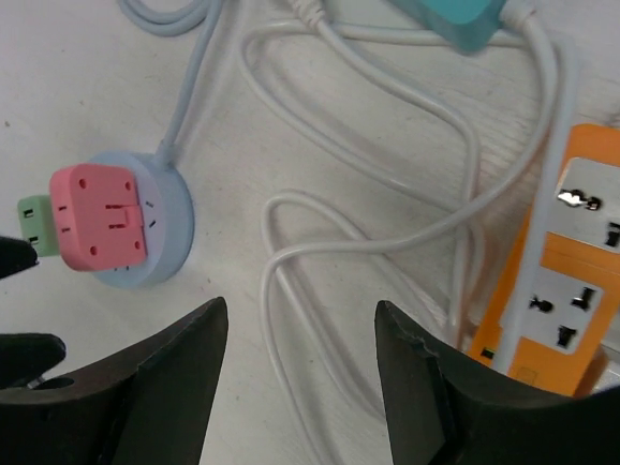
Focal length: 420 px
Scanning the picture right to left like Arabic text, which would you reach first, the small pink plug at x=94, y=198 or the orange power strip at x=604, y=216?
the orange power strip
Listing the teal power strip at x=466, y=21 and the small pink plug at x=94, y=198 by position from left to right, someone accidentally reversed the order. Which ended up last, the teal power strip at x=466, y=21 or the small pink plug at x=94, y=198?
the small pink plug
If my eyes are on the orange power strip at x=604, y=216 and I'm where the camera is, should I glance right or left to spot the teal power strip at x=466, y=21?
left
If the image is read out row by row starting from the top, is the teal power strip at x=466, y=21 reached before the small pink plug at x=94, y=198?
yes
